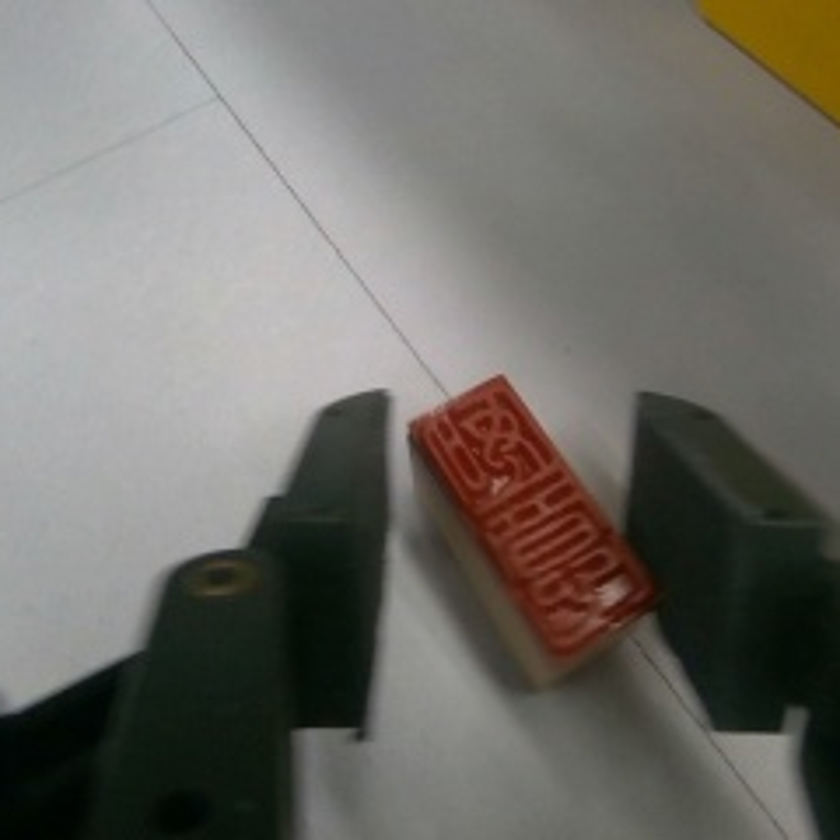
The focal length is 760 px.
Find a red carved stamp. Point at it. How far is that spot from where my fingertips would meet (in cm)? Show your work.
Where the fingertips would meet: pixel (503, 463), depth ≈ 11.2 cm
Red carved stamp: pixel (554, 568), depth ≈ 9.0 cm
Forward = object depth − fingertip depth = 9.0 − 11.2 = -2.2 cm
Right of the fingertips ≈ 0.4 cm
Down from the fingertips ≈ 1.1 cm
Distance = √(forward² + right² + down²) = √((-2.2)² + 0.4² + 1.1²) = 2.5 cm
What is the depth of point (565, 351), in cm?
13.0
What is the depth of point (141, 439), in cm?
12.6
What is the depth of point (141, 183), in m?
0.15
